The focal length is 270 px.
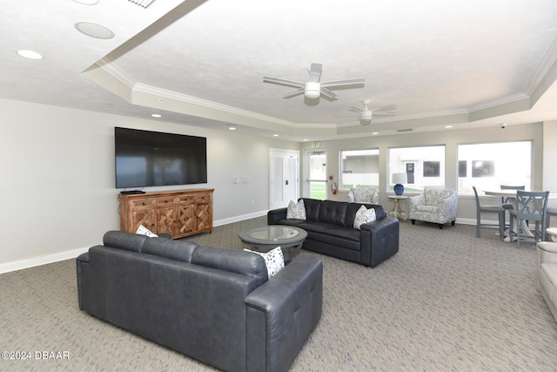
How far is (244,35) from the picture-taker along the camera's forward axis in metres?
2.72

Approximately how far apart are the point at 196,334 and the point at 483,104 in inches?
258

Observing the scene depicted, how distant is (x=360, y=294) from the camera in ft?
10.2

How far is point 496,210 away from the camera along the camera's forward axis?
17.6ft

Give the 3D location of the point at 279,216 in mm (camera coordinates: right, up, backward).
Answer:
(25, -588, -5184)

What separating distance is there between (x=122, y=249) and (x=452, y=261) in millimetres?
4480

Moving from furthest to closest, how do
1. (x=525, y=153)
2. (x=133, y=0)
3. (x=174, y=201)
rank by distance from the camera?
(x=525, y=153), (x=174, y=201), (x=133, y=0)

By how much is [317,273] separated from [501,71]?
3.90 meters

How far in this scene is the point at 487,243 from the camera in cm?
512

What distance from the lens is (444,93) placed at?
15.6 feet

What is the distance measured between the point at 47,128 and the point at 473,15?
5637mm

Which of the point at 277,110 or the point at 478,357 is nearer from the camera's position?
the point at 478,357

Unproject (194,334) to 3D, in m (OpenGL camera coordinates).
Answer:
(-0.60, -1.06, -1.92)

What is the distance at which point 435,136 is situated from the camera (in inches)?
284

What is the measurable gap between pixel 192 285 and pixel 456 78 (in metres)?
4.52

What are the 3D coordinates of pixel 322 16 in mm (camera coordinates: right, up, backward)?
(396, 1522, -2422)

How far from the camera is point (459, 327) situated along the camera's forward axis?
2.45 meters

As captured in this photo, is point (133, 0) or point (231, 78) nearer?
point (133, 0)

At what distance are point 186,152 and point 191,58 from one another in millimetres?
2886

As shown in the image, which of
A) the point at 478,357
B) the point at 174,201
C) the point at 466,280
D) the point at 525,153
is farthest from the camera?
the point at 525,153

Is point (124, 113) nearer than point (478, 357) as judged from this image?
No

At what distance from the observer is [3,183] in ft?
12.5

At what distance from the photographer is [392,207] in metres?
7.92
